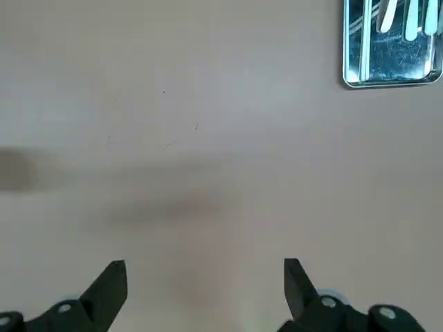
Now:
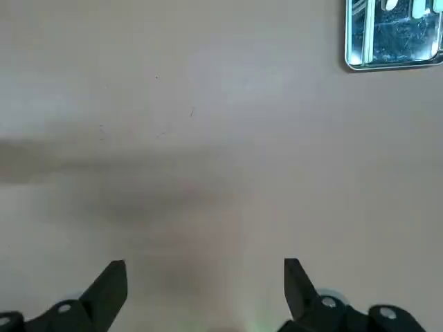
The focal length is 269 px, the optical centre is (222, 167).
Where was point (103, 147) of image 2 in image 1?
[110, 158]
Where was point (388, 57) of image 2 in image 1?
[384, 75]
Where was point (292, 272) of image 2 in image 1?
on the gripper
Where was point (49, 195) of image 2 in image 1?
[56, 204]
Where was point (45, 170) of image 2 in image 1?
[53, 179]
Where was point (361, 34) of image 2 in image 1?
[358, 54]
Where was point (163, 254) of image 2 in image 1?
[166, 263]
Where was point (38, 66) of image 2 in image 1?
[51, 80]
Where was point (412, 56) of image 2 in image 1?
[406, 75]
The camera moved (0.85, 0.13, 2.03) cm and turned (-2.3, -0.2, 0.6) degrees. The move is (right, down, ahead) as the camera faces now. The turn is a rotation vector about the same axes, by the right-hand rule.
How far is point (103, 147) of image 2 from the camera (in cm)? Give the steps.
Match in image 1: (110, 158)
Lens distortion: small
Corrected for the turn = (110, 158) rotated by (2.3, 0.2, -0.6) degrees = (111, 148)
Disparity in x = 111 − 103 = 8 px, too small to triangulate
Depth by eye ≈ 56.3 cm
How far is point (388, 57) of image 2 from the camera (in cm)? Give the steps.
Match in image 1: (384, 75)
Lens distortion: small
Corrected for the turn = (384, 75) rotated by (2.3, 0.2, -0.6) degrees = (387, 61)
Disparity in y = 61 − 57 = 4 px, too small to triangulate
Depth by eye ≈ 52.5 cm
